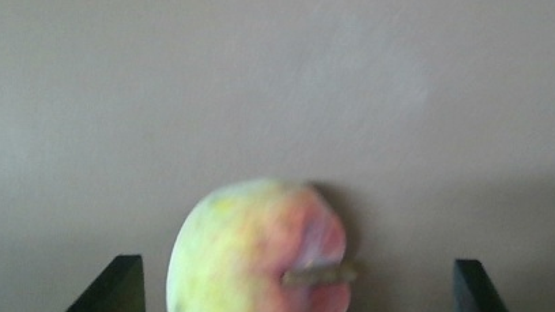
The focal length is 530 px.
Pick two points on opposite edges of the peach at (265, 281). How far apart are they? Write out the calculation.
Actual span ≈ 7.6 cm
Opposite edges: (171, 263), (348, 297)
Span in pixels = √((348 - 171)² + (297 - 263)²) = 180 px
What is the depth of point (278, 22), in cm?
27.6
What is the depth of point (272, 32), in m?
0.276
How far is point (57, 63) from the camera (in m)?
0.314
